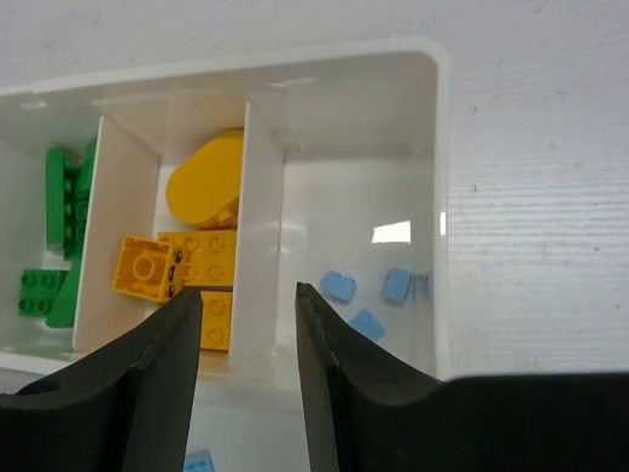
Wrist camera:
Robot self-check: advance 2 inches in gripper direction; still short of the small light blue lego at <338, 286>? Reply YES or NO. YES.
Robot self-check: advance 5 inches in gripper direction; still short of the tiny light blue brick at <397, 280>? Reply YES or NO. NO.
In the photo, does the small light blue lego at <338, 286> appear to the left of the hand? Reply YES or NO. NO.
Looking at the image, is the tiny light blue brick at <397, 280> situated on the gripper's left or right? Right.
